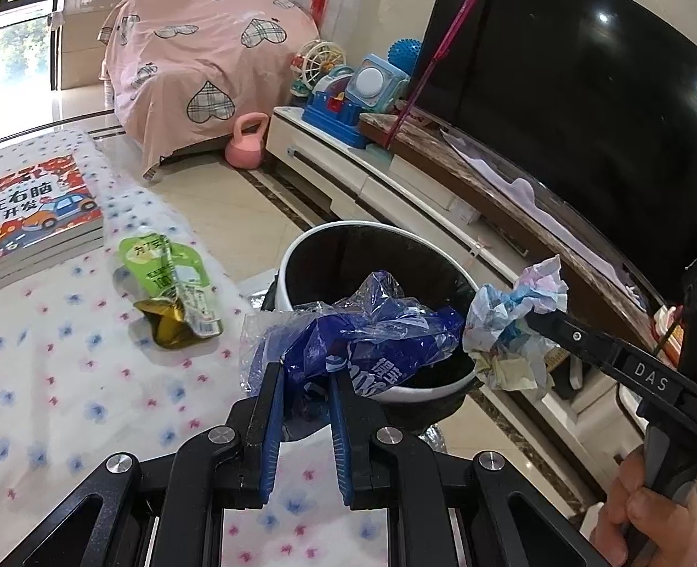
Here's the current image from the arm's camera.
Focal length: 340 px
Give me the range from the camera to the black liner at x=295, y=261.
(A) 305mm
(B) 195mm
A
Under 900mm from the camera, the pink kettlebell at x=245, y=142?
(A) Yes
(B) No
B
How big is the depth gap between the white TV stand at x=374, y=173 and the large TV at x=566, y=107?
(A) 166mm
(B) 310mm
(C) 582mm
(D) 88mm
B
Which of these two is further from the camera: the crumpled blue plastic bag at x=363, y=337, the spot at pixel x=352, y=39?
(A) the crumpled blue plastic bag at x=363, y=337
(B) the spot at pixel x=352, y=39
B
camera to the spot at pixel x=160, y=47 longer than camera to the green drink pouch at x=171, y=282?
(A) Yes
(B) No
A
